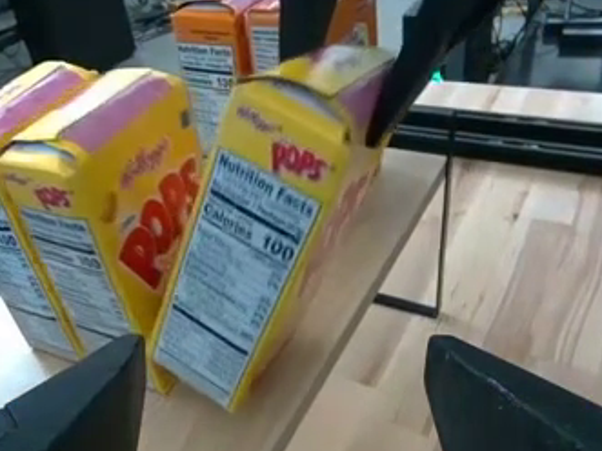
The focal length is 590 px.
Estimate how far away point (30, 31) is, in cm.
327.2
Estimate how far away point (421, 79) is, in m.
0.185
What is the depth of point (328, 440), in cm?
40.5
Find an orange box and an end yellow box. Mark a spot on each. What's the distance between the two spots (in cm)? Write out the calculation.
Orange box: at (355, 13), depth: about 30.5 cm
End yellow box: at (291, 171), depth: about 17.1 cm
Offset across the image: about 11.2 cm
Depth offset = 30.5 - 17.1 = 13.4 cm
Total distance = sqrt(offset across the image^2 + depth offset^2) = sqrt(11.2^2 + 13.4^2) = 17.5 cm
